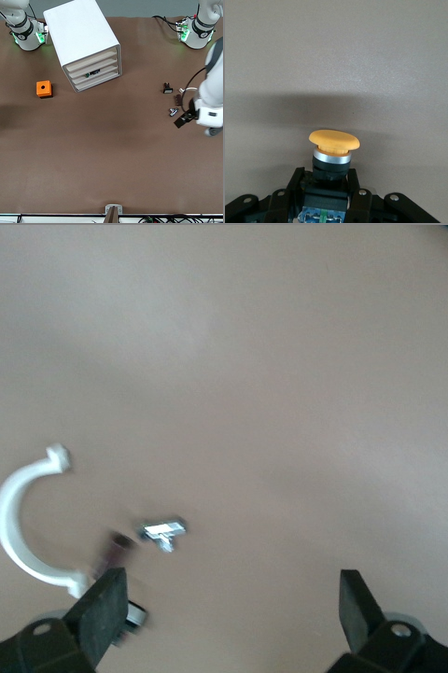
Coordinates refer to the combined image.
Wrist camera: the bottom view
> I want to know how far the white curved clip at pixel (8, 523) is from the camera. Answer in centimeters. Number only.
49.3
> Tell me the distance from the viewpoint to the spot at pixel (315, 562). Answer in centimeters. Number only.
48.3
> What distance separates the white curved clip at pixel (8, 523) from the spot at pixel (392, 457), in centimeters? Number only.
50.8
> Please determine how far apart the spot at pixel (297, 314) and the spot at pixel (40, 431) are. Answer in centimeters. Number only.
35.9
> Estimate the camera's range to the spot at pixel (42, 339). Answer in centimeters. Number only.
47.0
